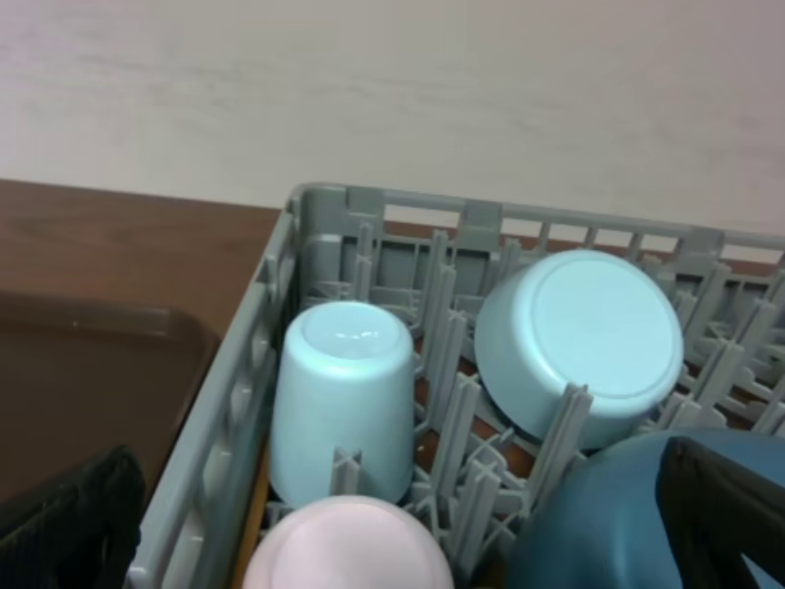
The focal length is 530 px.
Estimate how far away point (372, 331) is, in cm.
23.7
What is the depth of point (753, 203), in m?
0.61
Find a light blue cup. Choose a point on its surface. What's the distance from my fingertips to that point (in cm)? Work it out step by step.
Where the fingertips would meet: at (386, 486), depth ≈ 9.5 cm
Light blue cup: at (344, 408), depth ≈ 21.9 cm
Ahead = object depth - fingertip depth = 21.9 - 9.5 = 12.4 cm
Right of the fingertips ≈ -1.8 cm
Down from the fingertips ≈ 1.3 cm
Total distance = √(ahead² + right² + down²) = √(12.4² + (-1.8)² + 1.3²) = 12.6 cm
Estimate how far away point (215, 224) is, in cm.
55.7
